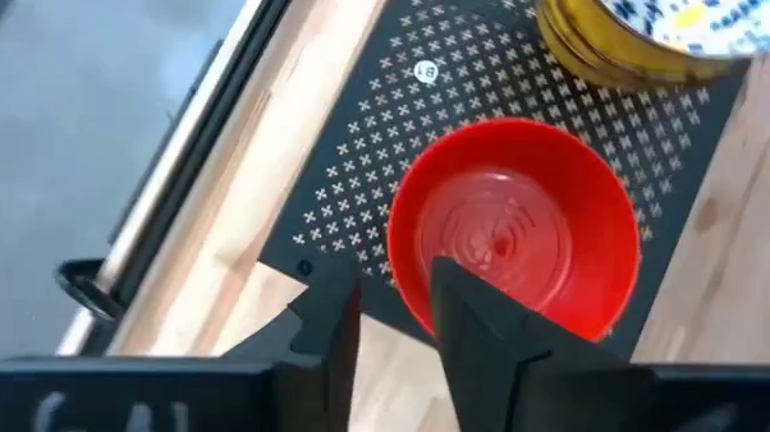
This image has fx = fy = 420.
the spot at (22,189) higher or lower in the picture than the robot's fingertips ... Higher
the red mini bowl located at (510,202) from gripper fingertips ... 14.8 cm
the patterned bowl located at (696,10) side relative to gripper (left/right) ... Right
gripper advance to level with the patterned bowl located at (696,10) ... 15.3 cm
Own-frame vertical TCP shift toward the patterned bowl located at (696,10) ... Up
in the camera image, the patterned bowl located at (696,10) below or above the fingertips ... Above
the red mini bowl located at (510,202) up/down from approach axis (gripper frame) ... 2.4 cm down
